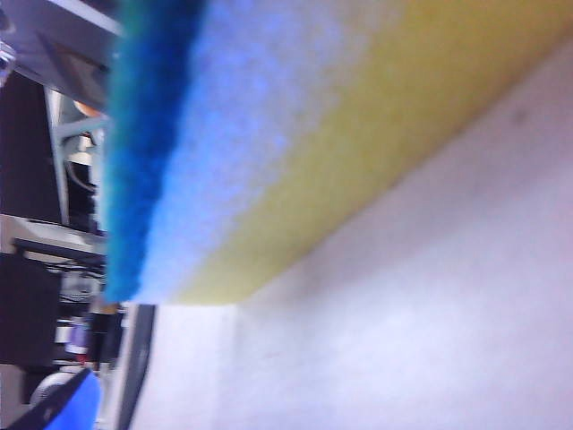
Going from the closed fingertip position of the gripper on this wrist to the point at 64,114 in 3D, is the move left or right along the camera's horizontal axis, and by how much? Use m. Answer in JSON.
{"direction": "left", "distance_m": 0.366}

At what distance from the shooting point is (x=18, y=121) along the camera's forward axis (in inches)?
24.83

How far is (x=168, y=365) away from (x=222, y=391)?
109mm

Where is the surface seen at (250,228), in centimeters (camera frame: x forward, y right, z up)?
(6.2, -0.6, -0.2)

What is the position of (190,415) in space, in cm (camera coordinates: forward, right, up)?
(13.1, -3.2, -6.4)

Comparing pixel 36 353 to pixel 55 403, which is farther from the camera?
pixel 36 353

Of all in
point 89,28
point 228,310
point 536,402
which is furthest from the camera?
point 89,28

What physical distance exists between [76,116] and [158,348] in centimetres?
58.0

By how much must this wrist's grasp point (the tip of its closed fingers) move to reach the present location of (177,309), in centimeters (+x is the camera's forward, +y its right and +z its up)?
(11.2, -4.9, -1.2)

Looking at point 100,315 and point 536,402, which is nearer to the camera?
point 536,402

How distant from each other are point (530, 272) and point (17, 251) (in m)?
1.449

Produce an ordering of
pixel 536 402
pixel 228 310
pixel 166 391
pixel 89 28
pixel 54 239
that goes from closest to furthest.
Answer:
pixel 536 402
pixel 228 310
pixel 89 28
pixel 166 391
pixel 54 239

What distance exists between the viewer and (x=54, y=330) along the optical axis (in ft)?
5.174

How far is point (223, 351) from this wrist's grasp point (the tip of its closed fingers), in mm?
14

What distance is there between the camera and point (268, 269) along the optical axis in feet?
0.252

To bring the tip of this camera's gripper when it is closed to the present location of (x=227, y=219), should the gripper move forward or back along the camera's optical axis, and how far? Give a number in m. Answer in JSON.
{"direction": "back", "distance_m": 0.036}

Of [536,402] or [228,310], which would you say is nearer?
[536,402]

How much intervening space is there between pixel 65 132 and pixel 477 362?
77.9cm

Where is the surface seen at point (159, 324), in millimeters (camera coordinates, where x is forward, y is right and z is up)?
(280, -90, -76)

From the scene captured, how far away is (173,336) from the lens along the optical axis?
0.668ft

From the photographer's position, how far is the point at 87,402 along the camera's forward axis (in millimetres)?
87

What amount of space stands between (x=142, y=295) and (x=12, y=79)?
0.626 m

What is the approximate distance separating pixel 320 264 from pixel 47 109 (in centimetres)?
68.8

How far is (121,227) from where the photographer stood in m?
0.061

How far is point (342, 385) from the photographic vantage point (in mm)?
51

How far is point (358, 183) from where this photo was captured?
2.00 inches

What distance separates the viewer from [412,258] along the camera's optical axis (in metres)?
0.043
